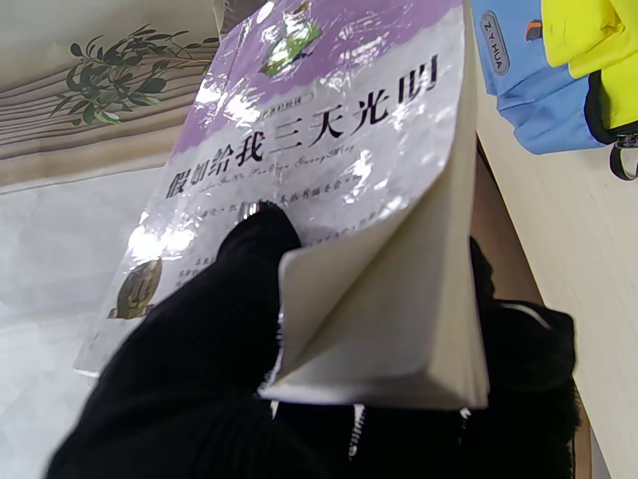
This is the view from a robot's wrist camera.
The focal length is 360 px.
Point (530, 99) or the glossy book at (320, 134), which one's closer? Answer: The glossy book at (320, 134).
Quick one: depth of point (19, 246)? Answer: ~642mm.
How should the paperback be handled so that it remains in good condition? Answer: Grip it gently, without bending the pages.
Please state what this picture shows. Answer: A black gripper is holding a paperback with a glossy cover and Chinese lettering, with pale surfaces and a blue and yellow fabric item around it.
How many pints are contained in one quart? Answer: One quart contains two pints.
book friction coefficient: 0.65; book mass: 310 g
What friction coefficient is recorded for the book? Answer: The recorded friction coefficient of the book is 0.65.
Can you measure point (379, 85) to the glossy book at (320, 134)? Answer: ~24mm.
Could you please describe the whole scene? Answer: A paperback with a shiny cover and Chinese characters is held in the foreground by dark, fabric-covered gripper fingers. A blue and bright yellow fabric item rests on a pale surface at the upper right. At the upper left there is a printed design of green leaves beside beige, fold-like bands.
